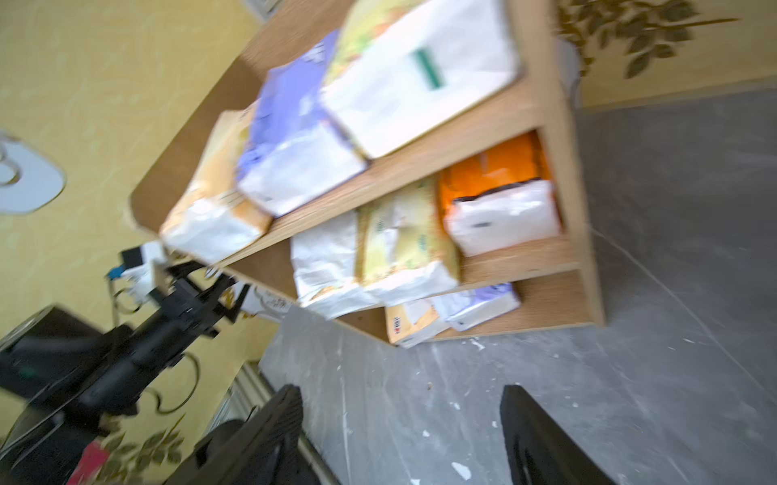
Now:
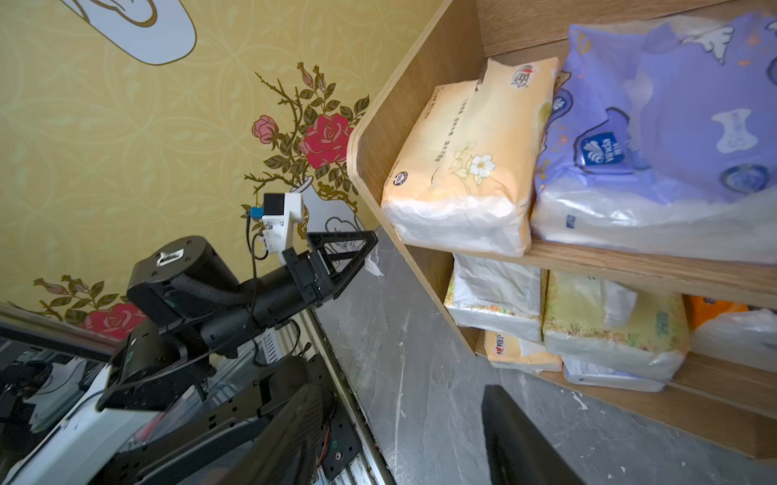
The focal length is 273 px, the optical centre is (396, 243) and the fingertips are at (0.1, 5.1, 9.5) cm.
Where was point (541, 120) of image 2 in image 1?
[242, 138]
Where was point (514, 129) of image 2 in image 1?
[223, 151]
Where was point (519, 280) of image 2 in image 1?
[342, 259]
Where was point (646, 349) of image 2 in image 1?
[419, 267]
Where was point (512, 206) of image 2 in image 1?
[209, 202]
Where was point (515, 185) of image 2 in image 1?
[210, 188]
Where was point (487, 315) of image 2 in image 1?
[331, 297]
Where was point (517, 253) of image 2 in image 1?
[256, 232]
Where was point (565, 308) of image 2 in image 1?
[370, 264]
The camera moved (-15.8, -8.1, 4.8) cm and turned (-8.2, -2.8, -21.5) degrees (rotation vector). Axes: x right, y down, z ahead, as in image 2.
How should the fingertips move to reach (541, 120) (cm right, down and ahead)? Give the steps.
Match in image 1: (242, 138)
Lens distortion: small
Corrected for the turn = (242, 138) rotated by (8.2, 2.8, 21.5) degrees = (306, 43)
Parallax in x = 306 - 541 = -235 px
Pixels from centre = 306 - 396 = -90 px
Depth = (focal length * move right - pixels from centre * move ahead) / parallax = (273 * (-15.8) - (-90) * 4.8) / (-235) = (-4313.4 - (-432)) / (-235) = -3881.4 / (-235) = 16.5 cm
Right of the camera ≈ 8.8 cm
Down from the camera ≈ -7.0 cm
Offset = (right, down, depth) - fingertips = (8.8, -7.0, 16.5) - (0.1, 5.1, 9.5) = (8.7, -12.1, 7.0) cm
Between the fingers? no
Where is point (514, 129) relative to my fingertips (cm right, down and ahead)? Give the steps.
Match in image 1: (223, 151)
Lens distortion: small
Corrected for the turn = (223, 151) rotated by (8.2, 2.8, 21.5) degrees = (283, 50)
Parallax in x = 283 - 514 = -231 px
Pixels from centre = 283 - 396 = -113 px
Depth = (focal length * move right - pixels from centre * move ahead) / parallax = (273 * (-15.8) - (-113) * 4.8) / (-231) = (-4313.4 - (-542.4)) / (-231) = -3771 / (-231) = 16.3 cm
Right of the camera ≈ 7.0 cm
Down from the camera ≈ -6.4 cm
Offset = (right, down, depth) - fingertips = (7.0, -6.4, 16.3) - (0.1, 5.1, 9.5) = (6.9, -11.5, 6.8) cm
Between the fingers? no
